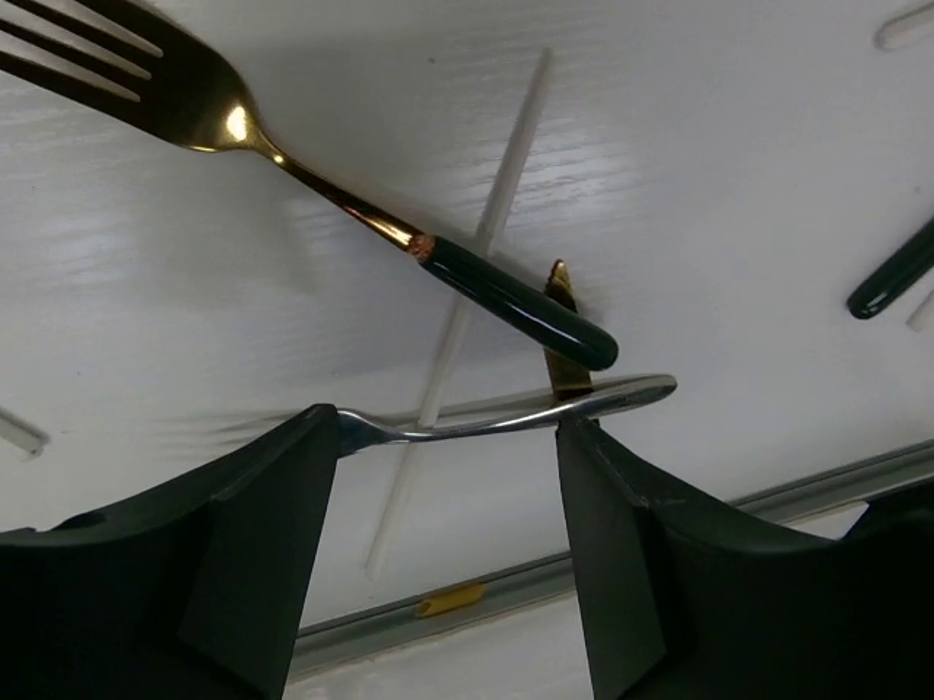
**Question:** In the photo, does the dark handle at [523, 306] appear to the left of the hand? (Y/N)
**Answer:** N

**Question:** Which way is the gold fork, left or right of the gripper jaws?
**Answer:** left

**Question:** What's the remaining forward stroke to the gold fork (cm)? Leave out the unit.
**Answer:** 4.2

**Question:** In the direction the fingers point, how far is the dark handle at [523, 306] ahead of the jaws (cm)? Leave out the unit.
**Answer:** 4.2

